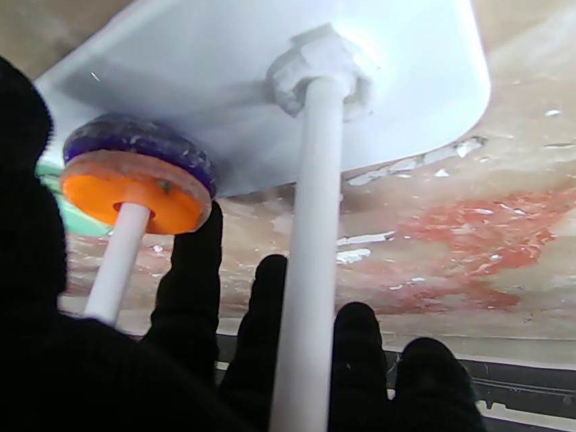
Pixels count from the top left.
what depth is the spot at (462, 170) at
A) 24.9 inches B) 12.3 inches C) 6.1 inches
C

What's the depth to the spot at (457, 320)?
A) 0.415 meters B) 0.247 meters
A

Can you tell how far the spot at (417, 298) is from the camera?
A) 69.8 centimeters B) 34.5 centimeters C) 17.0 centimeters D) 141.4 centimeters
B

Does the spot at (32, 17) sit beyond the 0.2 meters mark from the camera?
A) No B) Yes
A

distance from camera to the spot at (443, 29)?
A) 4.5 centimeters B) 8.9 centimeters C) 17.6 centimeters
B

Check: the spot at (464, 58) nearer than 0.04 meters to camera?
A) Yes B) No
B

